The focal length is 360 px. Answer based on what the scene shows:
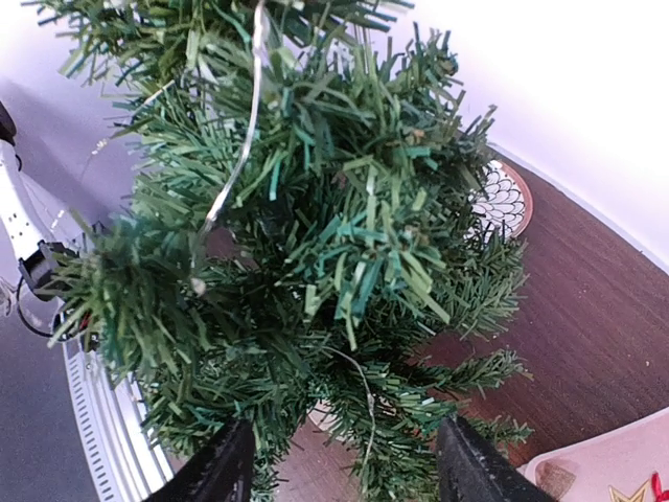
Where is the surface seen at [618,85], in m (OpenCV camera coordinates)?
(0.389, -0.228, 0.351)

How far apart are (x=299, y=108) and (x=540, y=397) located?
40.8 cm

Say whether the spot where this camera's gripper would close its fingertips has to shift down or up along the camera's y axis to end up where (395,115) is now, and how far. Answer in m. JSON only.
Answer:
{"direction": "up", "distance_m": 0.084}

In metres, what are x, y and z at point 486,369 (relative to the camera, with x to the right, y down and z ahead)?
(0.084, 0.070, 0.184)

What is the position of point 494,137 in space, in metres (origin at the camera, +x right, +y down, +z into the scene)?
(0.303, -0.217, 0.625)

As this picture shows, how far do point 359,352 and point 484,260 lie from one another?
0.088 m

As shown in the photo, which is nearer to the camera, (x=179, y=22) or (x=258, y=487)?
(x=179, y=22)

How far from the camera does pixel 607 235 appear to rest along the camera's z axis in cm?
44.7

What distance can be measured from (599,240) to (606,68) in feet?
0.845

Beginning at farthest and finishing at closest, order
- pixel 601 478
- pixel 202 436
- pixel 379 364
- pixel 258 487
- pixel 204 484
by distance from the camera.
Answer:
pixel 601 478, pixel 379 364, pixel 258 487, pixel 202 436, pixel 204 484

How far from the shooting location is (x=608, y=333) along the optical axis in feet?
1.178

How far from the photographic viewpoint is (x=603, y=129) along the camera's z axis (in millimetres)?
412

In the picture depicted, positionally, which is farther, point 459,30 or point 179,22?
point 459,30

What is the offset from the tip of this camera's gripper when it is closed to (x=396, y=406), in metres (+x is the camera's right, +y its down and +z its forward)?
(0.029, 0.030, 0.084)

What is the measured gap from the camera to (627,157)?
39.8 centimetres

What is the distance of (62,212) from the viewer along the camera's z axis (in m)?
0.578

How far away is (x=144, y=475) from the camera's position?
0.331 metres

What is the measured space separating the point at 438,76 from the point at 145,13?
0.285ft

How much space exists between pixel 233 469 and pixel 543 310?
43.0 centimetres

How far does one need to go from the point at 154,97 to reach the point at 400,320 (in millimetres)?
172

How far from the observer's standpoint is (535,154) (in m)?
0.561

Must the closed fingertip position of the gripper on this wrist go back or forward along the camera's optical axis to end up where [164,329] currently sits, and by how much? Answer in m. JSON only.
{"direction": "back", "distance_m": 0.025}

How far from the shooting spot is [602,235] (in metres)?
0.449

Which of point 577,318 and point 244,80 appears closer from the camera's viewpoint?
point 244,80

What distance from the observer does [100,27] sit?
7.0 cm

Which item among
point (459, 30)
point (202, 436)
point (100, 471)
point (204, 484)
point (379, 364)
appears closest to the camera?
point (204, 484)

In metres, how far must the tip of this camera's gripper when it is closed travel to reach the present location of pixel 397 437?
0.083
